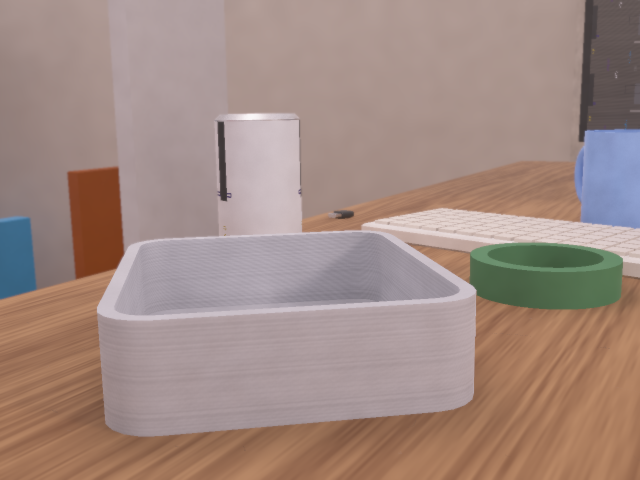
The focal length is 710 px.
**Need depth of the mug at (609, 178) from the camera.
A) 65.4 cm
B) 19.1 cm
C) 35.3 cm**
A)

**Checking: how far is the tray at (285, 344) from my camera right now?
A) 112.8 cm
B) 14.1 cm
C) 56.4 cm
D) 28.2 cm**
D)

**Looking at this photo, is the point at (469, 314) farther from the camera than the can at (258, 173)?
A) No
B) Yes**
A)

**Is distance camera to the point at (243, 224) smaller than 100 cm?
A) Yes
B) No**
A)

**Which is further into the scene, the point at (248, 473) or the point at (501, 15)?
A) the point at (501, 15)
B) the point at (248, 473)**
A)

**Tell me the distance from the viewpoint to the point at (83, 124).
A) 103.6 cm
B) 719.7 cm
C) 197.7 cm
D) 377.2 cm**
D)

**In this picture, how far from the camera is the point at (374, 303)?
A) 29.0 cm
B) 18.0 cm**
A)

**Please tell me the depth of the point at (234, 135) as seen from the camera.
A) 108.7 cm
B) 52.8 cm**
B)

